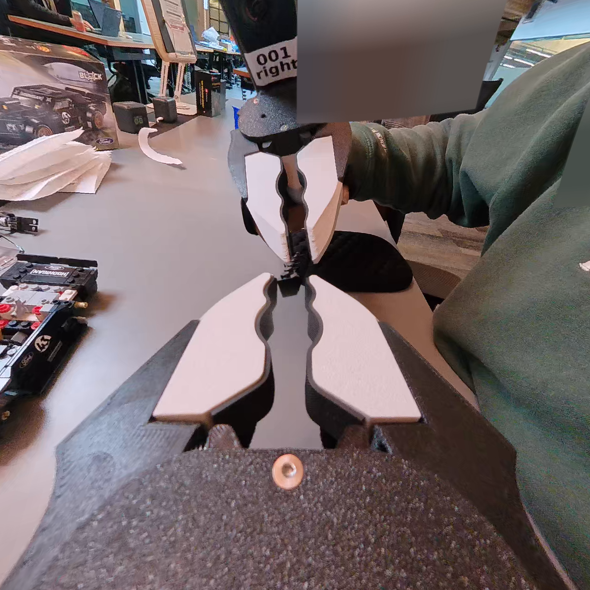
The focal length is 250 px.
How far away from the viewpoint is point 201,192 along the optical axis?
46.4 cm

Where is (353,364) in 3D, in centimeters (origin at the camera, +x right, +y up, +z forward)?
(1.8, -2.1, 7.7)

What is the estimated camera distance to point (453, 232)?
8.133 ft

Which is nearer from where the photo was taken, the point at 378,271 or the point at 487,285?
the point at 487,285

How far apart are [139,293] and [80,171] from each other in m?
0.288

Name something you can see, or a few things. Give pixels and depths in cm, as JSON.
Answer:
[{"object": "half-built black car", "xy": [39, 328], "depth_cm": 18.6}]

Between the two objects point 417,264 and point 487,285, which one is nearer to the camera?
point 487,285

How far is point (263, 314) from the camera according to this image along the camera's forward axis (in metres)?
0.097

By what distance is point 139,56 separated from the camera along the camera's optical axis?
2.708m

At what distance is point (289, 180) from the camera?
21.4cm

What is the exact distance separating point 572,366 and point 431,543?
0.717 ft

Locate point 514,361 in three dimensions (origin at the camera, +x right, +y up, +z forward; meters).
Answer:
(0.178, -0.054, 0.208)

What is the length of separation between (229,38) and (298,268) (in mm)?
6823

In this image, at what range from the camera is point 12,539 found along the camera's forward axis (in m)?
0.128

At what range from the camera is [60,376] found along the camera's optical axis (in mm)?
189

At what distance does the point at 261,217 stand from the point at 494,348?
22.7 centimetres

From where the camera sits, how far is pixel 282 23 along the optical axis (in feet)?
0.515

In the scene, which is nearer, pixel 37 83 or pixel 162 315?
pixel 162 315
